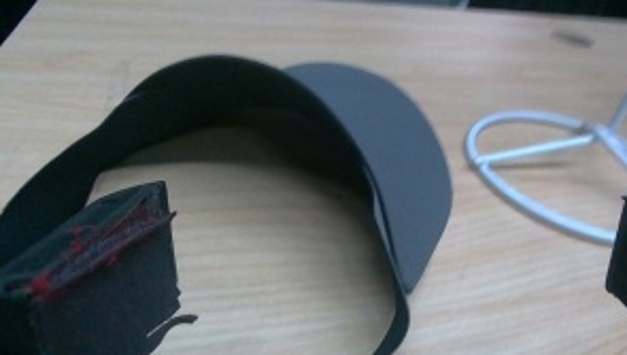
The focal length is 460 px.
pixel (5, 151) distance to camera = 24.1 centimetres
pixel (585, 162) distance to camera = 28.9 centimetres
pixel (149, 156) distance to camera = 24.7 centimetres
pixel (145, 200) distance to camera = 8.2 centimetres
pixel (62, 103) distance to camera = 28.4 centimetres
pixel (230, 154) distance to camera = 25.6 centimetres
